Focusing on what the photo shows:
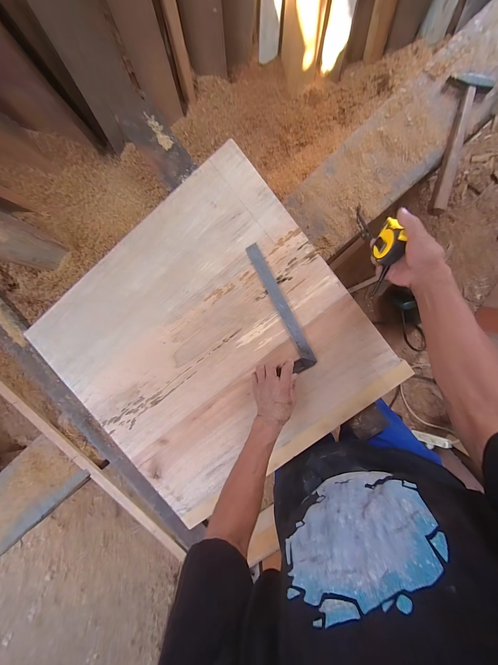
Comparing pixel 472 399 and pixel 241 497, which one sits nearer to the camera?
pixel 472 399

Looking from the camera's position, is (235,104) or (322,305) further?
(235,104)

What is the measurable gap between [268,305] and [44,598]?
2.250m

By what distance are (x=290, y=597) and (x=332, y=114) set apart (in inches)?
51.46

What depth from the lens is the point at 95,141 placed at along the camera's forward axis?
0.768 meters

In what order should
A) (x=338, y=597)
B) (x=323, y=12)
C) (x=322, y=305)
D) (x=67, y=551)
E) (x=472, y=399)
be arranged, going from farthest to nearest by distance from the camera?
(x=67, y=551) > (x=323, y=12) > (x=322, y=305) > (x=472, y=399) > (x=338, y=597)

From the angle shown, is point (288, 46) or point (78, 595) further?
point (78, 595)

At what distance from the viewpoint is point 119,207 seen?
33.92 inches

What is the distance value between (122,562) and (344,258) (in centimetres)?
206.4

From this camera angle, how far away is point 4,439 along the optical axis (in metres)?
1.179

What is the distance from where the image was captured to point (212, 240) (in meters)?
0.562

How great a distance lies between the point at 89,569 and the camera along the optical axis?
1.476 metres

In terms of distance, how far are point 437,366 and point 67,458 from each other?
89.5 centimetres

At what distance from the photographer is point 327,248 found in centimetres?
59.2

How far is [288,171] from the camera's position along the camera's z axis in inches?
37.38

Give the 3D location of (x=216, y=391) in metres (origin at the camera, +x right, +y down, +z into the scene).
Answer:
(-0.077, 0.140, 0.598)

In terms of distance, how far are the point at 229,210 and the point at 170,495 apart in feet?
2.316

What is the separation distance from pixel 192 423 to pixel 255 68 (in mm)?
1112

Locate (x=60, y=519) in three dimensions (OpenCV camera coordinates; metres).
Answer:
(-1.067, 1.053, 1.410)

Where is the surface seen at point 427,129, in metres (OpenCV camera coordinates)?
(0.389, -0.441, 0.545)

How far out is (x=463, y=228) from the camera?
1.098 m

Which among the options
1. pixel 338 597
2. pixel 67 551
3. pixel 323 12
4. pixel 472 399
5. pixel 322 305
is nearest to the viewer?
pixel 338 597

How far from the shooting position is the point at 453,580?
0.199m
